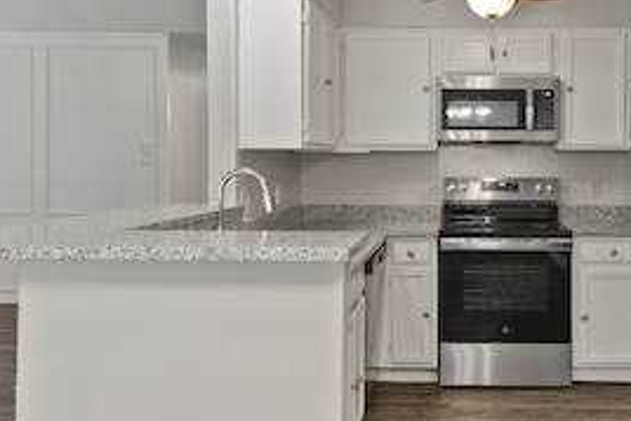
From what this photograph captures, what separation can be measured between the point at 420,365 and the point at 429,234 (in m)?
0.74

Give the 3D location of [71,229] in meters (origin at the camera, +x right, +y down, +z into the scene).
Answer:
(-0.71, 0.05, 2.51)

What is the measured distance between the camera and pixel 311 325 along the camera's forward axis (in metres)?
2.06

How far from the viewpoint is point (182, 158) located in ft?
22.7

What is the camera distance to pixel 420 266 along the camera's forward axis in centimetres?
441

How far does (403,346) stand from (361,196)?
107 centimetres

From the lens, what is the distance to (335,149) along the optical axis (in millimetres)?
4635

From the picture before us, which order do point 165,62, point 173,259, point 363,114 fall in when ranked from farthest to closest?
point 165,62 → point 363,114 → point 173,259

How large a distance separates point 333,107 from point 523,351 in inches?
67.8

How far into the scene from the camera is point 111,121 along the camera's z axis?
22.7ft

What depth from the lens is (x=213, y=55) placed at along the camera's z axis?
3928 millimetres

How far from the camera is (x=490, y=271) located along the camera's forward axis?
14.0 ft

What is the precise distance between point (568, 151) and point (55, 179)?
433cm

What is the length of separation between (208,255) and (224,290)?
0.18m

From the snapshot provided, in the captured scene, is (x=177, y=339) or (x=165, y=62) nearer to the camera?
(x=177, y=339)

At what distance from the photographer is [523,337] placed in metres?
4.27

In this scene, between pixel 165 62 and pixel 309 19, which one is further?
pixel 165 62

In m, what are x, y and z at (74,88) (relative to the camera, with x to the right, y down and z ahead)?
(-1.97, -1.03, 6.95)

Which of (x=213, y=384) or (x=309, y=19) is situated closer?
(x=213, y=384)

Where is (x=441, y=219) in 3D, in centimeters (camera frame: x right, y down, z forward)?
(78, 6, 483)

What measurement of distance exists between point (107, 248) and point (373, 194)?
3.17 metres

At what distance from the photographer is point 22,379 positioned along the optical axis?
218 centimetres

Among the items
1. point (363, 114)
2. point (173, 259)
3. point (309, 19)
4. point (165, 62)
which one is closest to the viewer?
point (173, 259)
